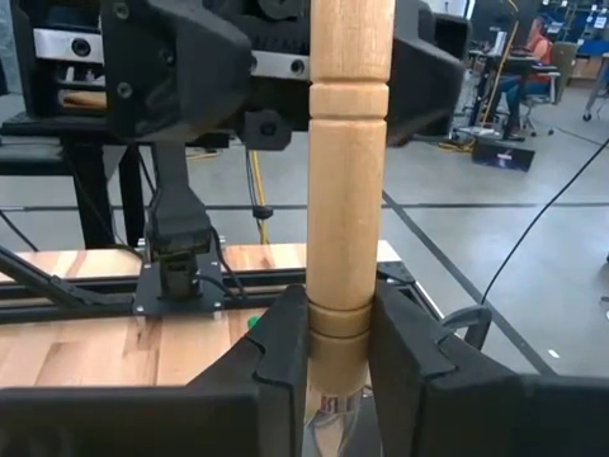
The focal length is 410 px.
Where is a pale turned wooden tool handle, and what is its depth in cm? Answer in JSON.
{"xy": [352, 23], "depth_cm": 7.9}
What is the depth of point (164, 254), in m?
0.56
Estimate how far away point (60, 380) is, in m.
0.48
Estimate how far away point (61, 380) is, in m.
0.48
